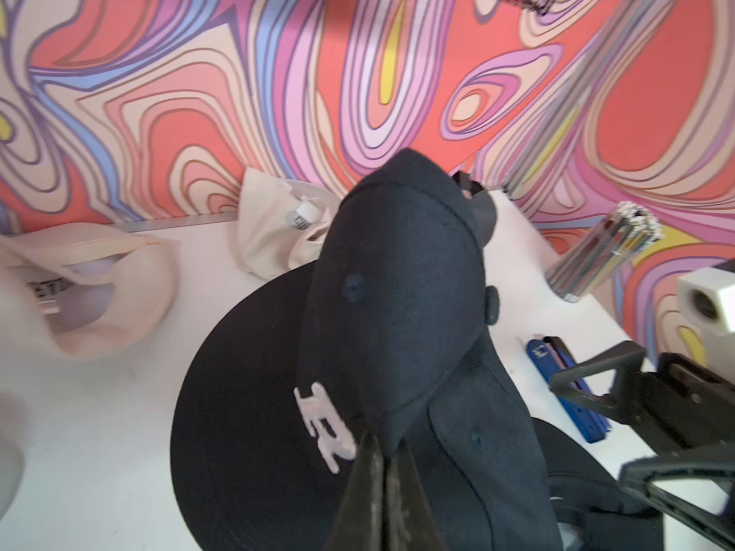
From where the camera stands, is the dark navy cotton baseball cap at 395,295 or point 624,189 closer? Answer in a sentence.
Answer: Comparing the dark navy cotton baseball cap at 395,295 and point 624,189, the smaller distance from the camera belongs to the dark navy cotton baseball cap at 395,295.
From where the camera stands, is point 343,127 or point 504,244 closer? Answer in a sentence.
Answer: Comparing point 343,127 and point 504,244, the smaller distance from the camera belongs to point 343,127.
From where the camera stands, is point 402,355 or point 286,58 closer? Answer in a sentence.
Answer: Comparing point 402,355 and point 286,58, the smaller distance from the camera belongs to point 402,355.
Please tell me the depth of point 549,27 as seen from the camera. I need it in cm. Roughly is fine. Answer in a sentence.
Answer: The z-distance from the camera to point 549,27 is 55 cm.
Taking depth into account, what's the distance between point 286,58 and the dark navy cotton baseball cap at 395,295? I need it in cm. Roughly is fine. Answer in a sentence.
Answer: The estimated distance from the dark navy cotton baseball cap at 395,295 to point 286,58 is 45 cm.
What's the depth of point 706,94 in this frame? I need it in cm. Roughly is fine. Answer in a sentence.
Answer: Point 706,94 has a depth from the camera of 50 cm.
